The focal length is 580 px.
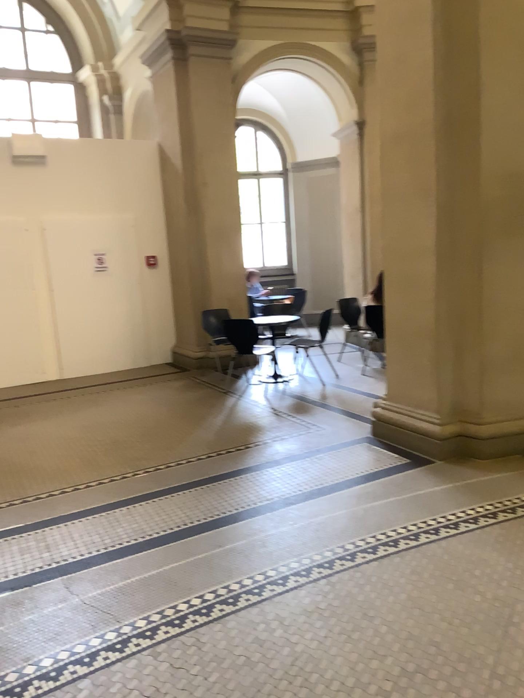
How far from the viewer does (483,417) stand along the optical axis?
396cm

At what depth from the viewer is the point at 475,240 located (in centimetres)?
382

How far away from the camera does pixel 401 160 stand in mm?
3973

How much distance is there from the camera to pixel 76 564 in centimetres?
286

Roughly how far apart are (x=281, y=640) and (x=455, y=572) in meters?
0.87

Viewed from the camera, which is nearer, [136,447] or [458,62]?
[458,62]

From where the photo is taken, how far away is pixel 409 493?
11.3ft

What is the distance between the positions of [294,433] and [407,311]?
1346 mm

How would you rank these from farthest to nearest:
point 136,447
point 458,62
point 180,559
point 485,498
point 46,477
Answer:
point 136,447, point 46,477, point 458,62, point 485,498, point 180,559

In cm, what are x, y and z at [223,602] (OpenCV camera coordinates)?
(-17, 108, 246)

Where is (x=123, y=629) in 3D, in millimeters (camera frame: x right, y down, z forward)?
(-560, 1131, 2328)

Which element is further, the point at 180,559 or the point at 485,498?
the point at 485,498

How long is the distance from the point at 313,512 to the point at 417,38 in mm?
3024

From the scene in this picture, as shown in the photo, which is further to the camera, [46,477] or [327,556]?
[46,477]

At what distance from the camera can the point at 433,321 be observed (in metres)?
3.94

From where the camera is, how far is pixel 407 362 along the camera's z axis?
4.25m

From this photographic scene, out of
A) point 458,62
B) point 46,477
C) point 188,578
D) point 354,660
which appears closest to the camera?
point 354,660

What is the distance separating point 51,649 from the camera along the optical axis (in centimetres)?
224

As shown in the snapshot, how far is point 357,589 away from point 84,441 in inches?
118

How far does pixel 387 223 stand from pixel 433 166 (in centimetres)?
52

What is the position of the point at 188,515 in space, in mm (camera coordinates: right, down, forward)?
(-428, 966, 3342)

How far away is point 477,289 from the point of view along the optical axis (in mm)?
3854

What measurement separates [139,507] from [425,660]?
1.96 m
